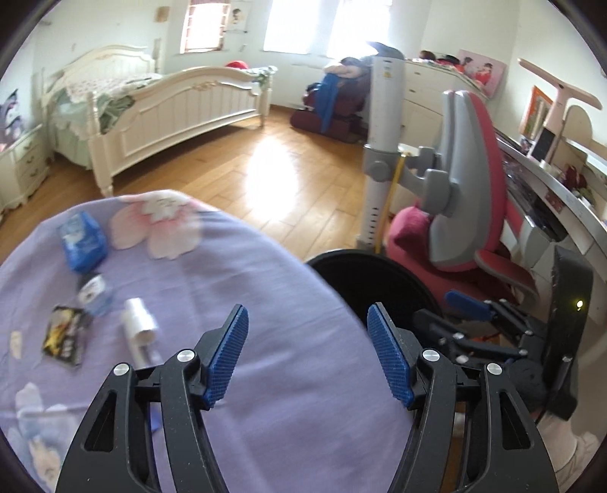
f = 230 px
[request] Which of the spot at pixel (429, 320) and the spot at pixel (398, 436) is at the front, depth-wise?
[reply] spot at pixel (398, 436)
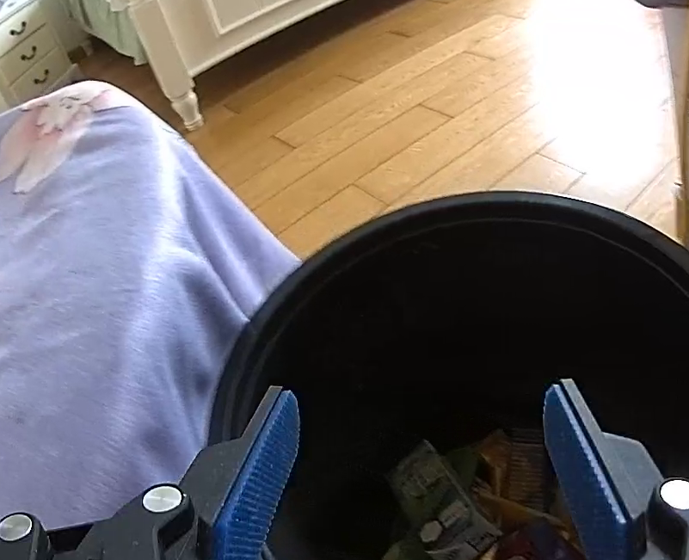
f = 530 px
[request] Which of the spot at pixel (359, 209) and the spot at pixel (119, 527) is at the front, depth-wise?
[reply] spot at pixel (119, 527)
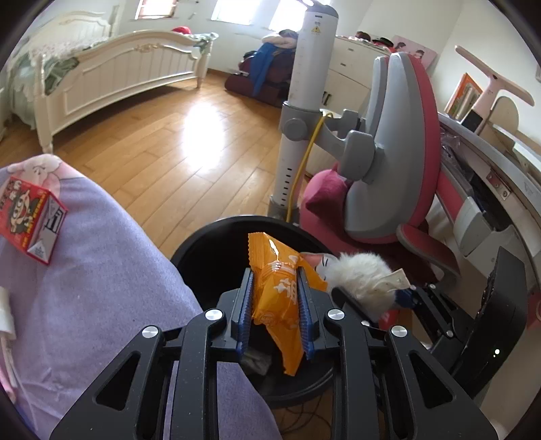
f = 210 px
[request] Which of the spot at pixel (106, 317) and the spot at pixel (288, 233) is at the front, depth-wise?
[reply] spot at pixel (106, 317)
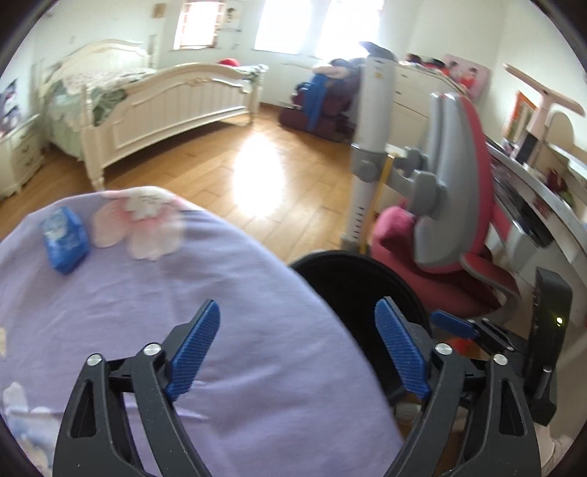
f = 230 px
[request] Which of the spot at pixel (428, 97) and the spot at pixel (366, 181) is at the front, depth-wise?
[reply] spot at pixel (366, 181)
